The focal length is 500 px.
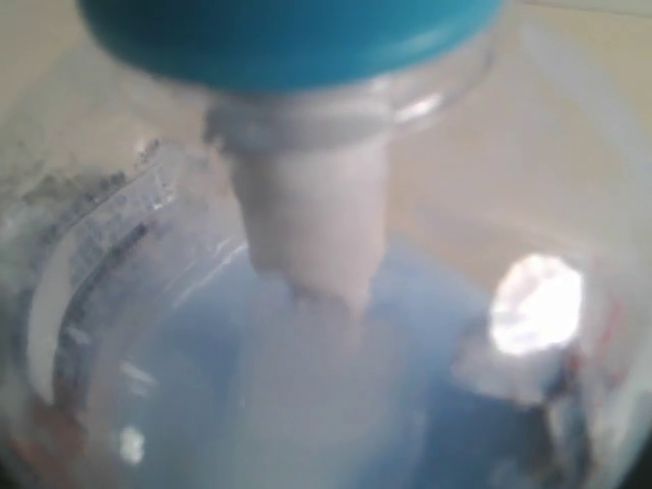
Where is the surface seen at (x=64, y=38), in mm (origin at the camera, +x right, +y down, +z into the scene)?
(-205, -148, 401)

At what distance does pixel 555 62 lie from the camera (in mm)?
362

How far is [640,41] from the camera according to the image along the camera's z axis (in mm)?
367

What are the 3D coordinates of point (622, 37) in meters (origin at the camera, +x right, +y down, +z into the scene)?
(0.219, -0.138, 0.371)

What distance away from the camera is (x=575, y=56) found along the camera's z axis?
360 millimetres

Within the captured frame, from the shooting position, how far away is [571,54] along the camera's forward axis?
0.362 meters

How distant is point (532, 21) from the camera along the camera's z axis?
387mm

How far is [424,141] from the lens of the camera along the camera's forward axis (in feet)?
1.068

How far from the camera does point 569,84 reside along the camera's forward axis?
1.160 ft

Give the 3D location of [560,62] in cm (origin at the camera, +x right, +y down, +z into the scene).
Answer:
(16.8, -11.6, 36.0)

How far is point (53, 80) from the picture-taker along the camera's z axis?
0.361 metres

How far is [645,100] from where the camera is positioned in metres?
0.330
